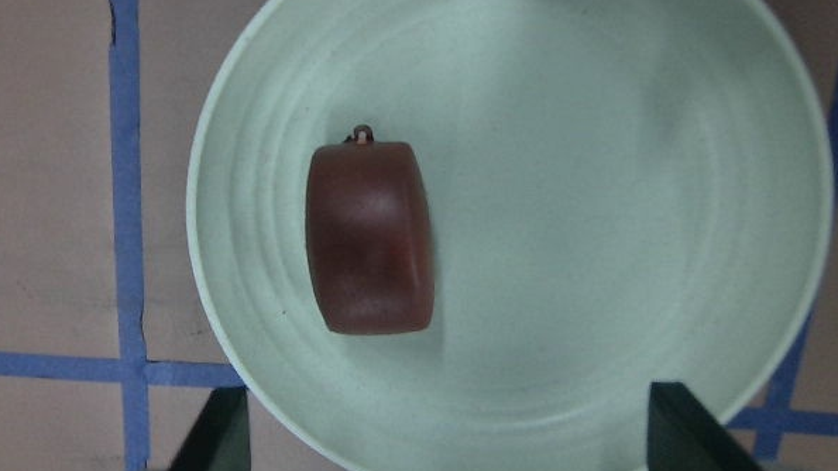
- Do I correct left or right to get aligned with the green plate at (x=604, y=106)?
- right
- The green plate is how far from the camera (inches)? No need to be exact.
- 8in
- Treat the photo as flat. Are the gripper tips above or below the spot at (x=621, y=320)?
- below
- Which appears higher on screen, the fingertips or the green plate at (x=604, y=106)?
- the green plate at (x=604, y=106)
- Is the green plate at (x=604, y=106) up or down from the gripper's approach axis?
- up
